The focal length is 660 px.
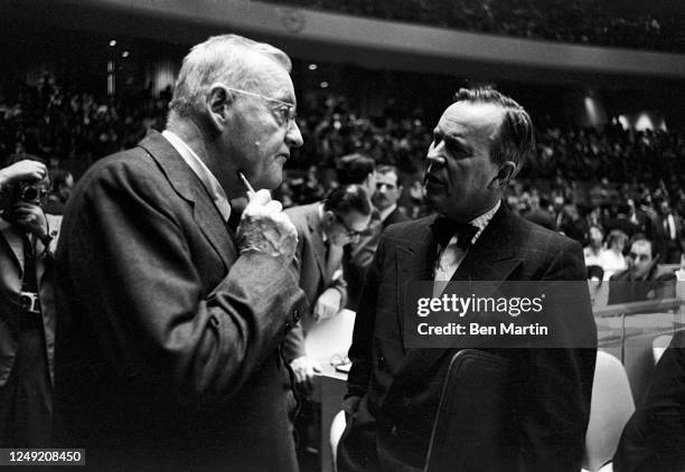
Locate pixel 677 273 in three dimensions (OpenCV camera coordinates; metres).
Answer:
(0.92, 0.10, 1.82)

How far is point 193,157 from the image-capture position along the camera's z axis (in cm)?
106

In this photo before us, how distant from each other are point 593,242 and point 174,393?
1.23m

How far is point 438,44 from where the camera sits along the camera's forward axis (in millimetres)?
1849

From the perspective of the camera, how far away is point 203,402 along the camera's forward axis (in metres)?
0.92

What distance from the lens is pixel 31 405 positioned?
2.09 m

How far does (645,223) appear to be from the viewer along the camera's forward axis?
1854 millimetres

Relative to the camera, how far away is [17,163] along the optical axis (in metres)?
1.88

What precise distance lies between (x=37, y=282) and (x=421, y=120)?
132 centimetres

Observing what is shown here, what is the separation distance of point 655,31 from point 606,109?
0.98 feet

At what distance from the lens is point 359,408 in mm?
1475

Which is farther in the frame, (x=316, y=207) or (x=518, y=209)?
(x=316, y=207)

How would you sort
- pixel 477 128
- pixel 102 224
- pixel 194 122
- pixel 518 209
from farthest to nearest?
pixel 518 209 > pixel 477 128 > pixel 194 122 > pixel 102 224

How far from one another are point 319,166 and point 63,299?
4.54 feet

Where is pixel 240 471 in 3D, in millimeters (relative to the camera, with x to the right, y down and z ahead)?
(-166, 382, 1068)

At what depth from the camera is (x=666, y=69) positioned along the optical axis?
6.12 feet

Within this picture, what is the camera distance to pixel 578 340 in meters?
1.49

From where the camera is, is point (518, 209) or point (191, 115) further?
point (518, 209)

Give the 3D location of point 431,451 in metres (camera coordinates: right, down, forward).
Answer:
(0.19, 0.46, 1.41)

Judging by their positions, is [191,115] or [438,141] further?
[438,141]

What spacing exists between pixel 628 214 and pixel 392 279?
31.5 inches

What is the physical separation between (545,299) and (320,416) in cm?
123

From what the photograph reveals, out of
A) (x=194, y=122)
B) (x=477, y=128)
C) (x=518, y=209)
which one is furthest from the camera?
(x=518, y=209)
